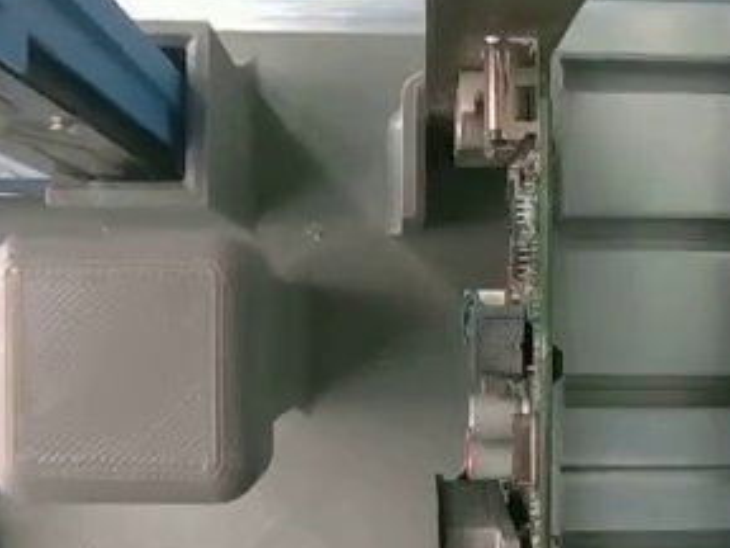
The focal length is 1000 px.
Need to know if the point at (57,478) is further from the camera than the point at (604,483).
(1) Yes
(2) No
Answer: (2)
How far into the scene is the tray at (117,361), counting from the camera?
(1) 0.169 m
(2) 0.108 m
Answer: (2)
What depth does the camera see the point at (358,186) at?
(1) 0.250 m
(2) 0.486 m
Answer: (1)
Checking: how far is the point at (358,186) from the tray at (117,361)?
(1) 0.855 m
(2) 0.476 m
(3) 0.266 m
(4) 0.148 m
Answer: (4)
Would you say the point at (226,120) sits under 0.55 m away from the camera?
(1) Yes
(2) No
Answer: (1)
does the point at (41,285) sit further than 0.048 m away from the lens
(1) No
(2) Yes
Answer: (2)
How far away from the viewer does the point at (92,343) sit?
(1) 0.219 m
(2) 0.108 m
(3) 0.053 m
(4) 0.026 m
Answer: (2)
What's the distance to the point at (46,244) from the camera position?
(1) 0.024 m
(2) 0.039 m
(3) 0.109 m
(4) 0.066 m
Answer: (3)
